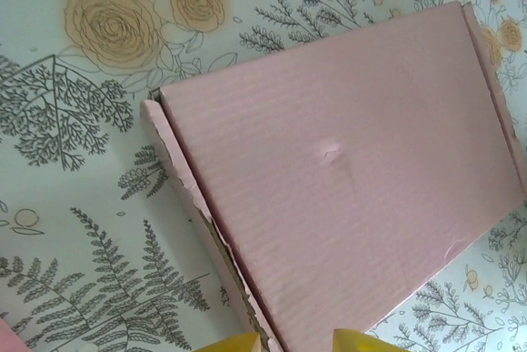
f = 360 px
the pink paper box near (337, 165) depth from viewpoint: 16 cm
the pink paper box near (337, 165) width across: 13 cm
